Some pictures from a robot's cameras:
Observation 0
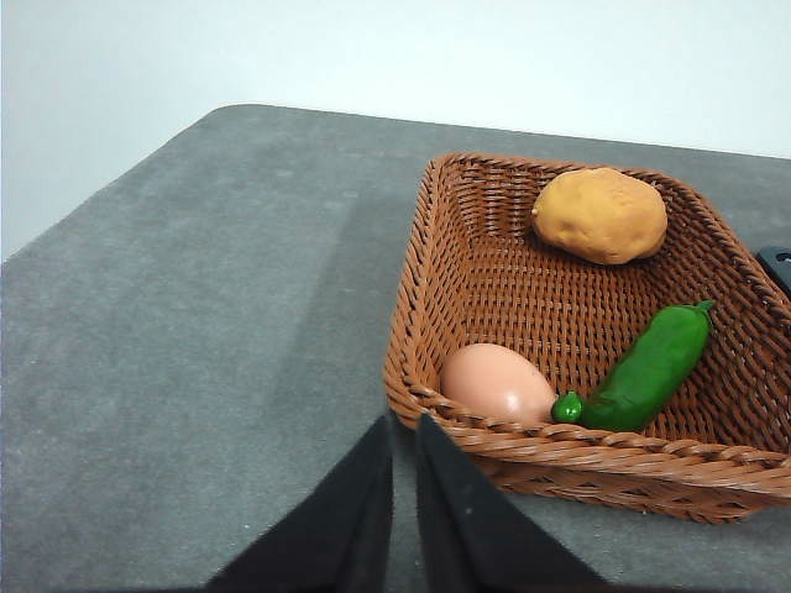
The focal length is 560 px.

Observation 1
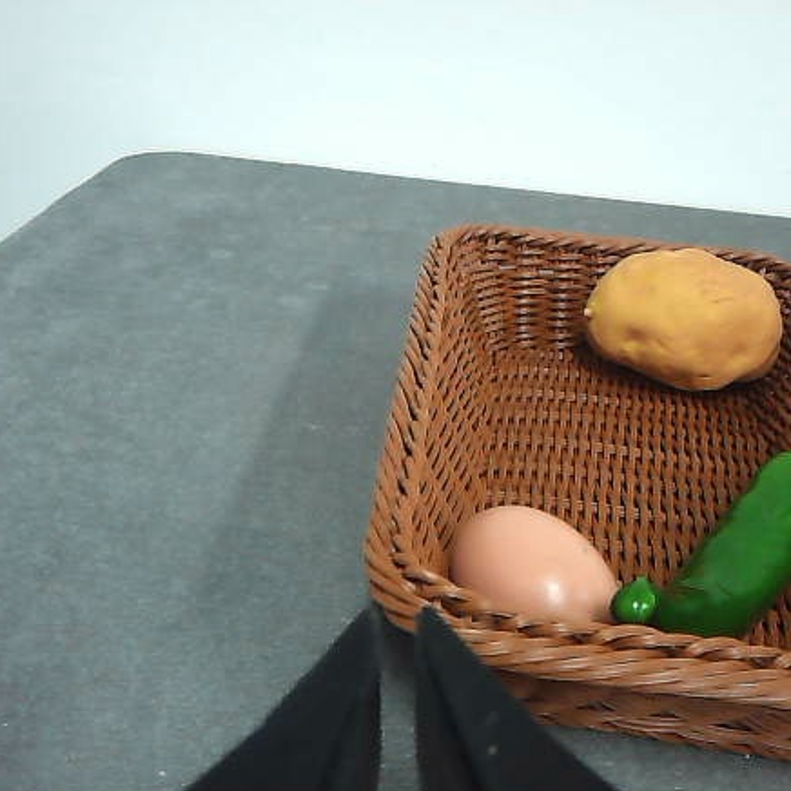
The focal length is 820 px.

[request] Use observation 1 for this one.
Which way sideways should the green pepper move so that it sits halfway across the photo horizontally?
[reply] left
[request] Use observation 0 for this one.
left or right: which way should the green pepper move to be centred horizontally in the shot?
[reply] left
